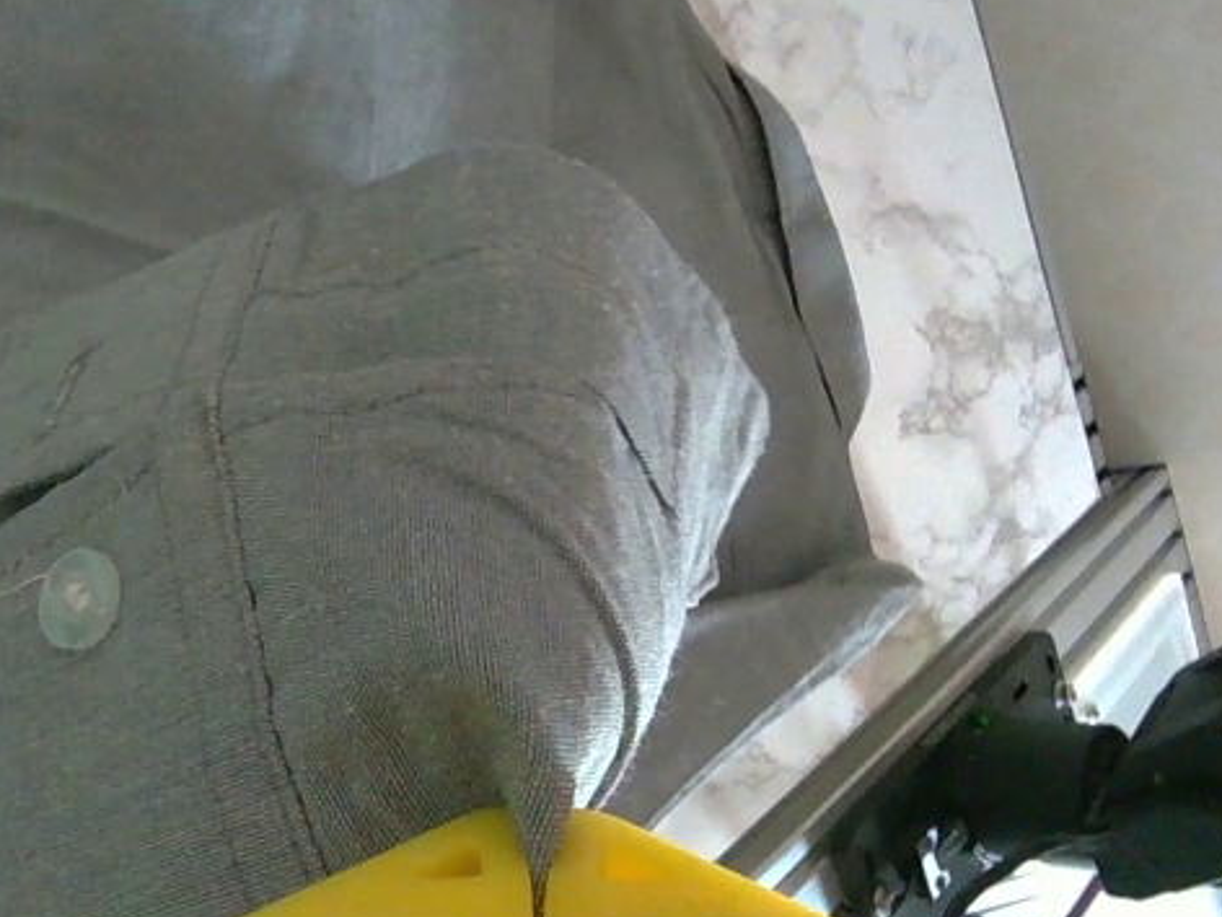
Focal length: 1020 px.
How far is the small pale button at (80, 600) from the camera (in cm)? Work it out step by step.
Real span ≈ 1.2 cm
Edge pixels: (80, 550), (80, 648)
Span in the image = 648 - 550 = 98 px
Depth = focal length · real span / span in the image = 1020 · 1.2 / 98 = 12.5 cm
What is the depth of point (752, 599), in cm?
37.2
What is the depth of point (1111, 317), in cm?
63.6
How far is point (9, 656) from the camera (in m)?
0.123
